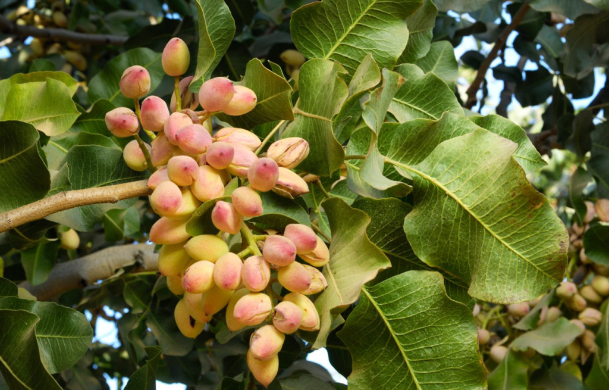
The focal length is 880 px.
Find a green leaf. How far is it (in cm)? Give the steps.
Location: (483, 218)
Endpoints: (381, 133), (546, 290)
Apparent span = sqrt((546 - 381)**2 + (290 - 133)**2) = 228 px
True span ~ 9.8 cm
Distance from the camera = focal length * true span / apparent span = 880 * 9.8 / 228 = 37.8 cm
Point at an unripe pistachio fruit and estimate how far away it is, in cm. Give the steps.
Location: (238, 137)
Endpoints: (216, 133), (261, 142)
Apparent span = sqrt((261 - 216)**2 + (142 - 133)**2) = 46 px
True span ~ 2.0 cm
Distance from the camera = focal length * true span / apparent span = 880 * 2.0 / 46 = 38.3 cm
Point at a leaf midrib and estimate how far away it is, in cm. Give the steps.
Location: (466, 209)
Endpoints: (387, 159), (553, 278)
Apparent span = sqrt((553 - 387)**2 + (278 - 159)**2) = 204 px
True span ~ 9.0 cm
Distance from the camera = focal length * true span / apparent span = 880 * 9.0 / 204 = 38.8 cm
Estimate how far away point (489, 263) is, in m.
0.38
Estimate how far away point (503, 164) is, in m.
0.37
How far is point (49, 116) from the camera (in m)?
0.46
